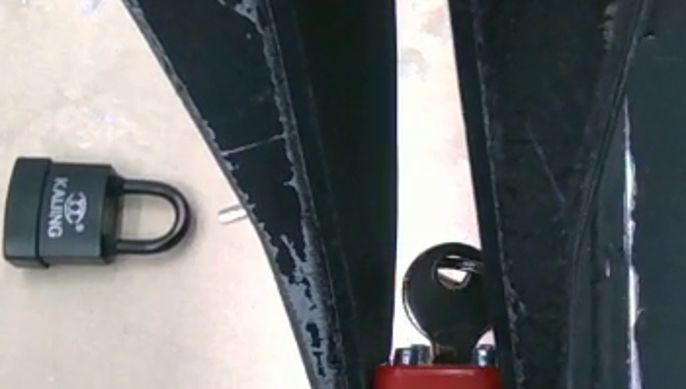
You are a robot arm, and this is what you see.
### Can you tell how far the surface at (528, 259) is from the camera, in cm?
8.8

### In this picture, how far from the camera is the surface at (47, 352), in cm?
46.4

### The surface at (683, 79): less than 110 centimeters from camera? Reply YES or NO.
YES

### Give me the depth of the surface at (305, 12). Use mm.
83

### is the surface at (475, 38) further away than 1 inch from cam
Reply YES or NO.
YES

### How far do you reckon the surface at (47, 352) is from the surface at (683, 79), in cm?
38.3

